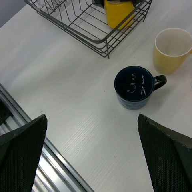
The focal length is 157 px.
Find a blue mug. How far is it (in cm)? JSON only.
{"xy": [134, 87], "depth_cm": 42.7}
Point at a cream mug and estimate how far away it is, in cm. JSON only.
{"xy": [172, 48], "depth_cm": 39.2}
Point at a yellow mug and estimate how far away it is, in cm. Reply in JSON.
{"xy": [117, 12], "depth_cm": 43.0}
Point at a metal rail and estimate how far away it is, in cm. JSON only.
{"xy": [14, 116], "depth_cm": 48.6}
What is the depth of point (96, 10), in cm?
55.9
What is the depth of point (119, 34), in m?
0.503
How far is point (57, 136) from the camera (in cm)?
43.4
